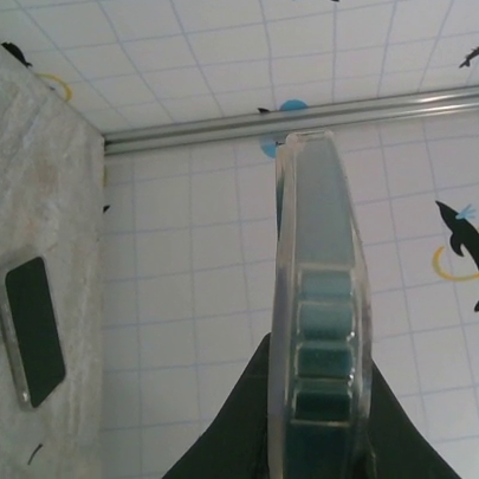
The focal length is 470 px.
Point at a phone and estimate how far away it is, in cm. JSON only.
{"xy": [23, 286], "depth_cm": 46.4}
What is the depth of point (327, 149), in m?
0.095
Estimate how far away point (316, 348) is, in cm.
6.2
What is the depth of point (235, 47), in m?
0.593
